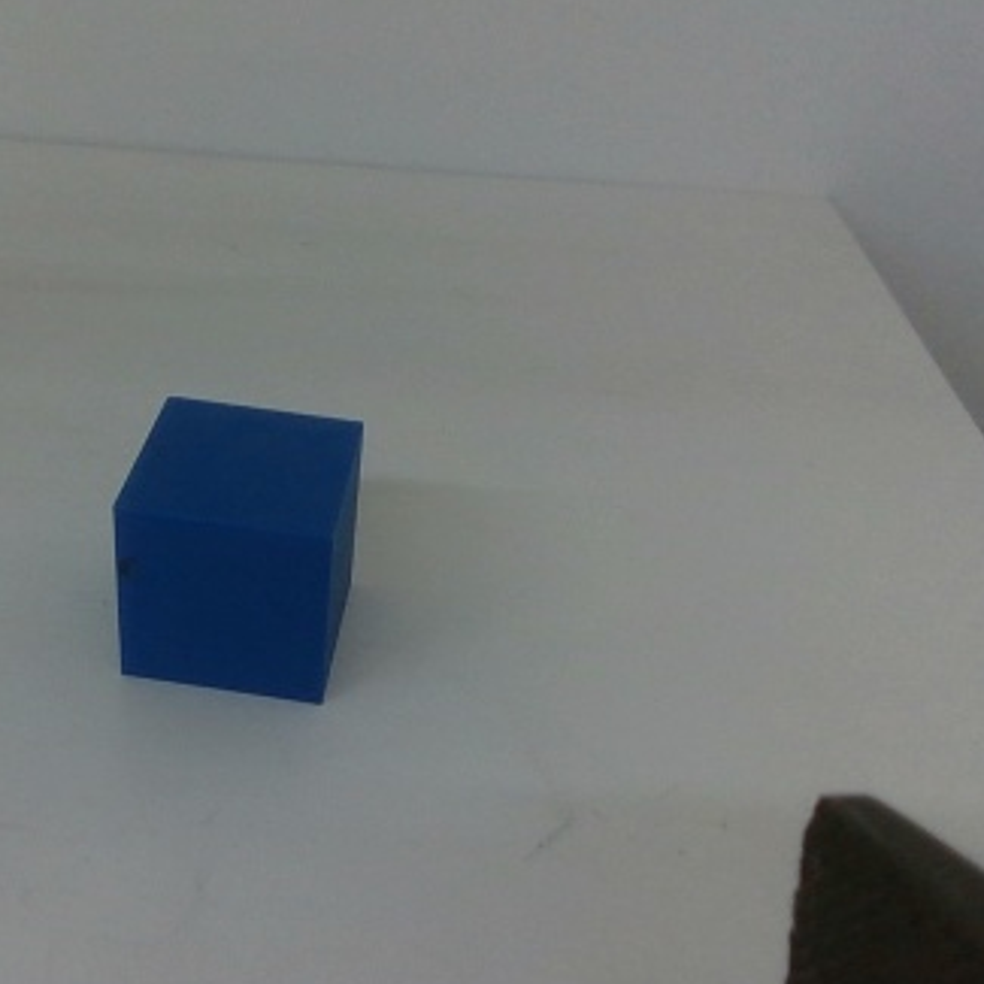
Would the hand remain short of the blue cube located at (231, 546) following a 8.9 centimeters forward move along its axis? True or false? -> true
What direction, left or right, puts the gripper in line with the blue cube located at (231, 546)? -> Left!
